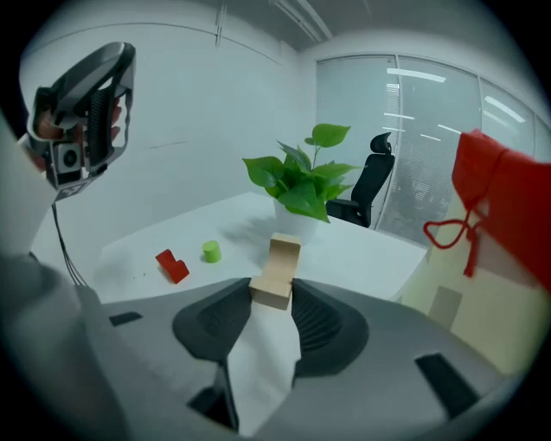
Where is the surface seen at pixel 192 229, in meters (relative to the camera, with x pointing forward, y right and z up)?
(0.311, -0.220, -0.025)

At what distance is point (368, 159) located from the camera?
109.5 centimetres

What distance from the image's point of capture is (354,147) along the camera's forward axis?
1409mm

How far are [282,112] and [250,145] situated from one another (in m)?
0.70

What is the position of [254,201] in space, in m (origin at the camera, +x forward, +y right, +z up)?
(0.498, -0.081, 0.076)

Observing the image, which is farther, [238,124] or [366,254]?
[238,124]

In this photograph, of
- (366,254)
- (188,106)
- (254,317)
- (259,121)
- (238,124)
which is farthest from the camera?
(259,121)

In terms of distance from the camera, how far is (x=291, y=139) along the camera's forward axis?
1.66 meters

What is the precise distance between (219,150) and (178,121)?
16.29 inches

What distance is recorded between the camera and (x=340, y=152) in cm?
155.1

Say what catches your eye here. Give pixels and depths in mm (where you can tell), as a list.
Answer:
- small green cylinder [212, 252]: 208 mm
- red block [172, 266]: 166 mm
- beige wooden block [279, 270]
- potted green plant [305, 185]: 172 mm
- container [509, 207]

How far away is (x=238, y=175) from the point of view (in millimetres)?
1252

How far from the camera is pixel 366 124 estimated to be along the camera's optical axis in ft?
3.88

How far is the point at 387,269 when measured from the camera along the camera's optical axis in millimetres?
198

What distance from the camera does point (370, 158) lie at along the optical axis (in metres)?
1.04

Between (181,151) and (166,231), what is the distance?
84.7 cm

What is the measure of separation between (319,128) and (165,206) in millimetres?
1121

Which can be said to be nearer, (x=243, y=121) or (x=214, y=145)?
(x=214, y=145)
